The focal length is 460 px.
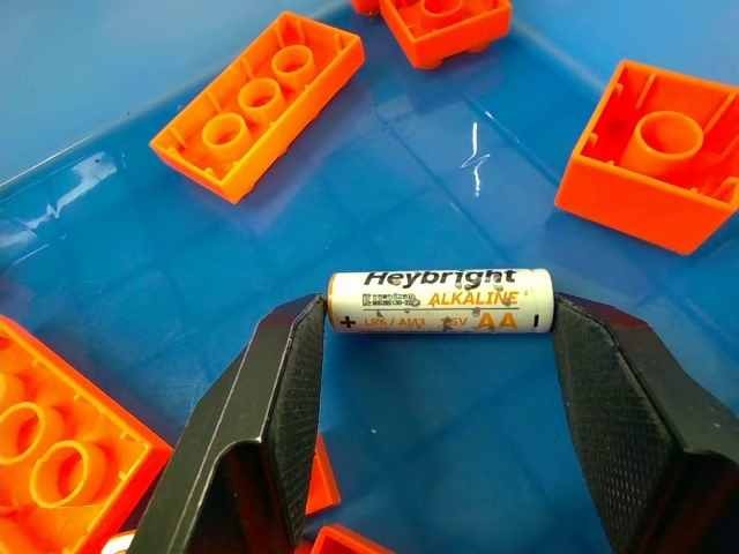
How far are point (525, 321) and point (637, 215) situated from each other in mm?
39

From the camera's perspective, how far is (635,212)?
0.10 meters

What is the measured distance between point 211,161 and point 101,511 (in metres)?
0.10

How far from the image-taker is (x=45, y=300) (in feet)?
0.44

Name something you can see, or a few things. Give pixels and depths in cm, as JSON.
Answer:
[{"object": "silver battery", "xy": [439, 304], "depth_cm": 10.1}]

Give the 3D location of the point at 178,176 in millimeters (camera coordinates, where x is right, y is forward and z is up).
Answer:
(-60, 146, 33)

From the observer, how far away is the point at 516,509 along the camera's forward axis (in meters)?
0.09

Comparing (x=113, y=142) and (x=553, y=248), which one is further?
(x=113, y=142)

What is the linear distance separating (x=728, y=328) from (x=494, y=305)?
0.05 metres

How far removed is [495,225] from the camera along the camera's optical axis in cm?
12.2

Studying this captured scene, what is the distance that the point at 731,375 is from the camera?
9.7 cm

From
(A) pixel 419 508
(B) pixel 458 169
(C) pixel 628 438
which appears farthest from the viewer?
(B) pixel 458 169

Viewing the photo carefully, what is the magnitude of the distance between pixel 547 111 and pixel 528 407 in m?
0.09

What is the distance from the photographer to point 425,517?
0.304 feet

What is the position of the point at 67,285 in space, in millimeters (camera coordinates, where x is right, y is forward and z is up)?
(-88, 134, -3)

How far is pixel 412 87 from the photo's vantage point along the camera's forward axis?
5.86 inches

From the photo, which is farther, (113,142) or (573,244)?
(113,142)

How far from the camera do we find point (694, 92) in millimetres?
104
